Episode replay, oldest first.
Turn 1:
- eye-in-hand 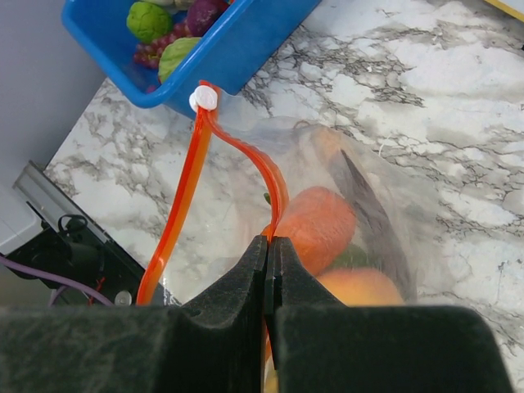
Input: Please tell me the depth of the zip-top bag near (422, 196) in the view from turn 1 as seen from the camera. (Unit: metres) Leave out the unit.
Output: 0.387
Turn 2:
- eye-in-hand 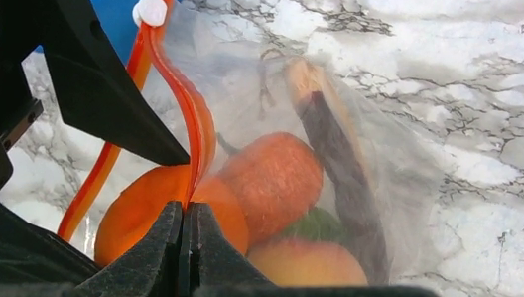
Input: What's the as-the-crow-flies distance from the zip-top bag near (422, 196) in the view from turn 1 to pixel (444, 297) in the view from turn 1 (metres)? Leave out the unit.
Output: 0.110
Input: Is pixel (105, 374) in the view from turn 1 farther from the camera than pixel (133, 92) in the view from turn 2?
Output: no
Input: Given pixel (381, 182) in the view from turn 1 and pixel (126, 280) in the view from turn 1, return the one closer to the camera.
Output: pixel (381, 182) in the view from turn 1
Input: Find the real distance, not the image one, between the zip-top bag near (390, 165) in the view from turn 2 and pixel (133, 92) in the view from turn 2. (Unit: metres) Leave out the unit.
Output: 0.266
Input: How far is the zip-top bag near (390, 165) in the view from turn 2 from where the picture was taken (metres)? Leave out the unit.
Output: 0.392
